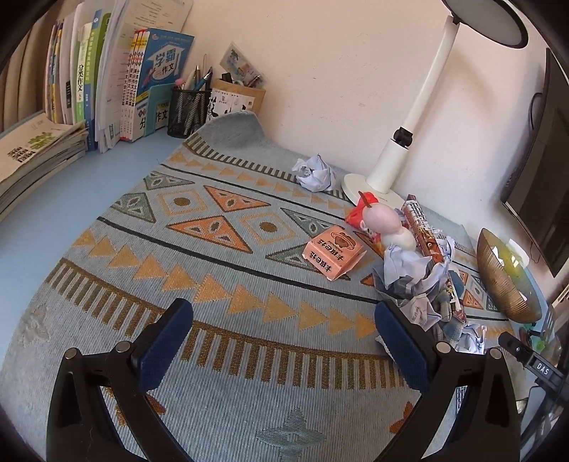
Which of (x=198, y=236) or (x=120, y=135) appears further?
(x=120, y=135)

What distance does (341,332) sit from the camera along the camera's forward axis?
161 millimetres

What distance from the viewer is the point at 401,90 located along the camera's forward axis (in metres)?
0.308

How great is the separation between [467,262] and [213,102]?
23.05 inches

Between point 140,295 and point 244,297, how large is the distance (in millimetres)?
80

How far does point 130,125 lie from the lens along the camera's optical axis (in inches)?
10.62

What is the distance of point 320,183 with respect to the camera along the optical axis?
0.306 meters

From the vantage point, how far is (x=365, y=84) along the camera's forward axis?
319mm

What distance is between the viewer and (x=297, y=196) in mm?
298

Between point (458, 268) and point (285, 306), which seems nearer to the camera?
point (285, 306)

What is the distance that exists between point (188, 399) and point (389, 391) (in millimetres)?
147

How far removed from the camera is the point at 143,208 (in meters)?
0.194

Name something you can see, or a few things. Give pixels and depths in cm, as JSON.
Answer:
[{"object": "orange snack box", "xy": [333, 253], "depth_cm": 19.9}]

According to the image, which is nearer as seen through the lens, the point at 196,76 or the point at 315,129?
the point at 196,76

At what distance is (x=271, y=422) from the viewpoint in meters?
0.097

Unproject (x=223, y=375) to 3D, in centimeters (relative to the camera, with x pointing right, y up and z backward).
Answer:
(-3.6, -8.6, -11.2)

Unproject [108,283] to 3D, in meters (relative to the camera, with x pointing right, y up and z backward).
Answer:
(-0.131, -0.035, -0.125)
